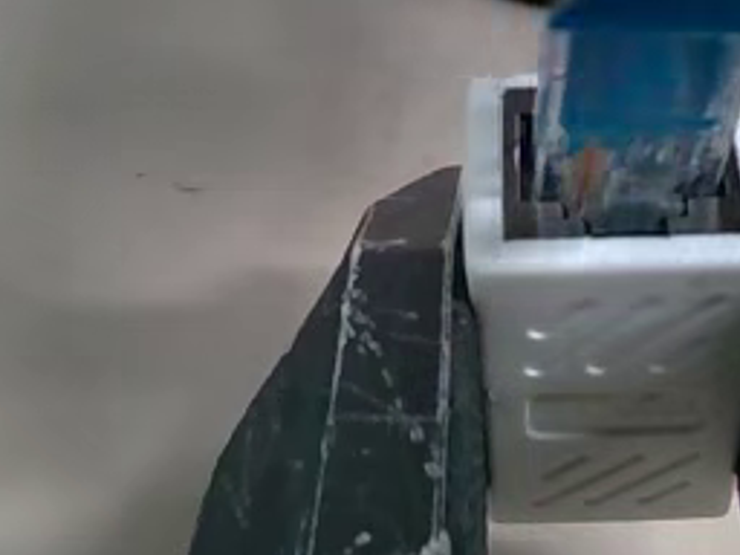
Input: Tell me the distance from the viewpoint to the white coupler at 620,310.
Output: approx. 7.6 cm
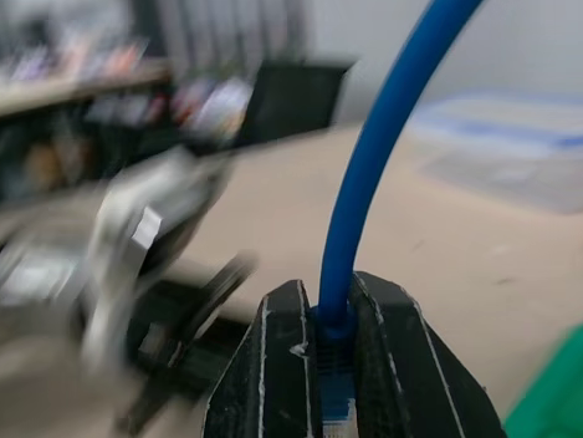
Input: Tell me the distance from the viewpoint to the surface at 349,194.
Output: approx. 7.7 cm
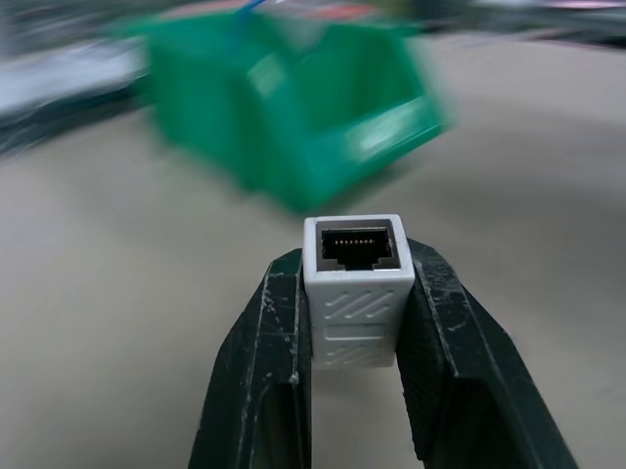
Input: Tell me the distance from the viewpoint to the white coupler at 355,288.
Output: approx. 7.4 cm
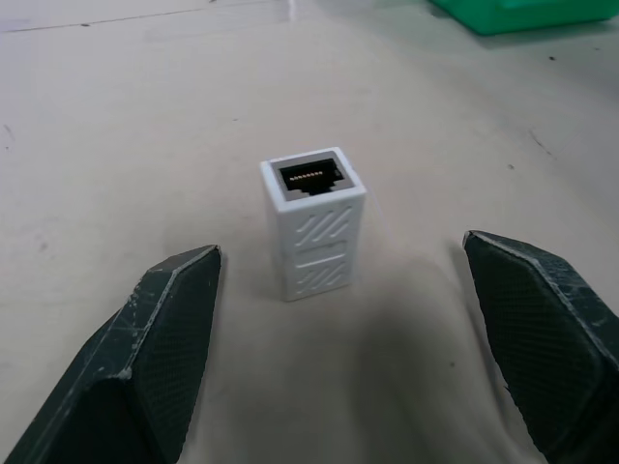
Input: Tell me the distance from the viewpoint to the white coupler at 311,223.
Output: approx. 8.7 cm
